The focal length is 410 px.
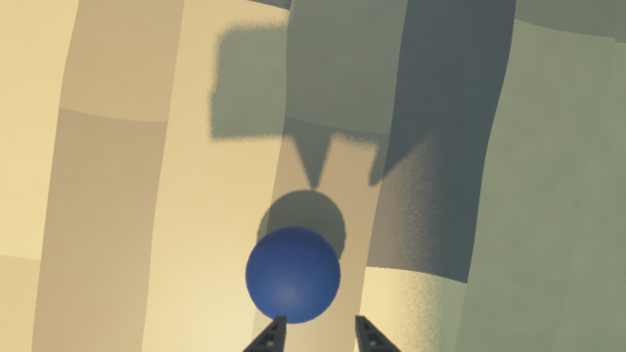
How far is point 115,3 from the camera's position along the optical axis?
0.194 m

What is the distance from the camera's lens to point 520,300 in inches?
8.35

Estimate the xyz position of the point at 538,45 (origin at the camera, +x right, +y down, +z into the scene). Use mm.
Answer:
(113, -65, 205)

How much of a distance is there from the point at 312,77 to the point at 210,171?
0.223 feet

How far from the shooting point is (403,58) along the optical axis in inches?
7.95

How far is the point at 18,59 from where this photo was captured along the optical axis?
19.4 centimetres

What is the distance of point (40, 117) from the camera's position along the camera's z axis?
196 millimetres

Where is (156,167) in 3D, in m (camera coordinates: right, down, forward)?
(-0.076, -0.004, 0.200)

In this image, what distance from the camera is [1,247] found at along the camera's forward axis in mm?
199

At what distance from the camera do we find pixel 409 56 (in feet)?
0.663

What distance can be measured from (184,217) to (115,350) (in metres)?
0.075

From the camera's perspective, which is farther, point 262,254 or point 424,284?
point 424,284

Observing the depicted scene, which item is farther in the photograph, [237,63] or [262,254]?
[237,63]

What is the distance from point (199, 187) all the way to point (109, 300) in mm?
72

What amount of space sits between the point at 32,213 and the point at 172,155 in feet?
0.240

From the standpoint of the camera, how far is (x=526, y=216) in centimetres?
21.0
